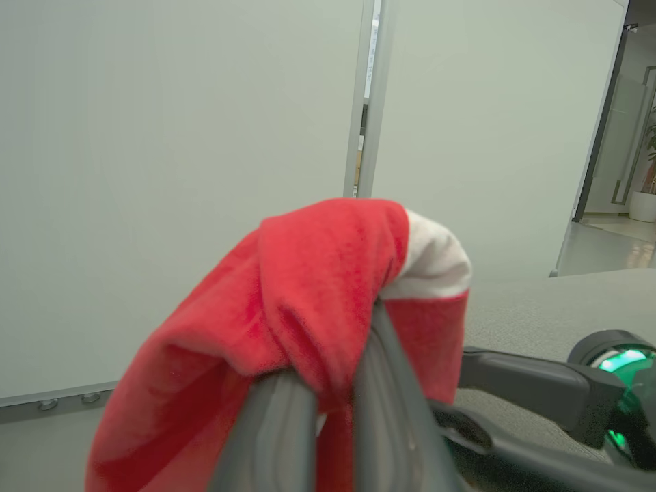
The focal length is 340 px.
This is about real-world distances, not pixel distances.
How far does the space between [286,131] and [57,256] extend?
0.551 meters

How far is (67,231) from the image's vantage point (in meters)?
0.650

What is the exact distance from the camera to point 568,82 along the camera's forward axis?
1.115 m

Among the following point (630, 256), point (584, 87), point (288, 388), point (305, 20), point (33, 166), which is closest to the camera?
point (288, 388)

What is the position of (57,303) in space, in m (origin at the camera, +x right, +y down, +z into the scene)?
(-0.571, 0.120, 0.673)

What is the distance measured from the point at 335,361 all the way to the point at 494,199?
3.965 feet

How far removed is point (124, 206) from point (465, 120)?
918mm

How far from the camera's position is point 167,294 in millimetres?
766

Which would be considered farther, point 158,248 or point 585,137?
point 585,137

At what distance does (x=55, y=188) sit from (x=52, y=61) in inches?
8.88

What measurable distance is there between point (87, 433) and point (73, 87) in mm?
711

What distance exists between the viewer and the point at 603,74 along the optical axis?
3.841 feet

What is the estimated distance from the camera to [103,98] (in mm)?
617

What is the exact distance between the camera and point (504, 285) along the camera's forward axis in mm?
783

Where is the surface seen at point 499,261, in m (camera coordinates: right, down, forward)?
(0.629, 0.057, 1.223)

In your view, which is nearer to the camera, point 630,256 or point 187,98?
point 187,98

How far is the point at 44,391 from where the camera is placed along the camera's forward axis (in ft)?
2.310

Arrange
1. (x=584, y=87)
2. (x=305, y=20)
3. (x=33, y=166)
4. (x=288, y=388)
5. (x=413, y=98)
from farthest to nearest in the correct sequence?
(x=584, y=87), (x=413, y=98), (x=305, y=20), (x=33, y=166), (x=288, y=388)

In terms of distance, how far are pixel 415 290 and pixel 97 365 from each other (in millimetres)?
888

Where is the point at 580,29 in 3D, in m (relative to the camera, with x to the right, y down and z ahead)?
(0.820, -0.704, 1.071)

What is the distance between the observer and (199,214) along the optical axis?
75.0 centimetres

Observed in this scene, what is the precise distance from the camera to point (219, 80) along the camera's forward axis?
693 mm

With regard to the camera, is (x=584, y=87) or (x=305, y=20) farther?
(x=584, y=87)
